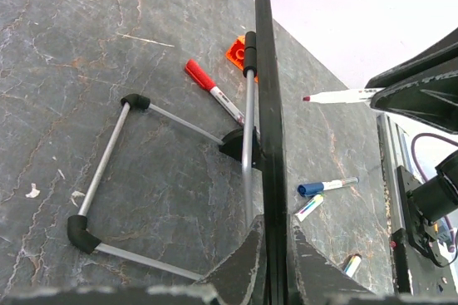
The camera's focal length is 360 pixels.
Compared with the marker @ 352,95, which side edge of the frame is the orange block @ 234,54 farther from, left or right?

right

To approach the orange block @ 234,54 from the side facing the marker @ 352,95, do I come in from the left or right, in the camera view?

right

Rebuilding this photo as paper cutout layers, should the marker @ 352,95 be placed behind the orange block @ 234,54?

no

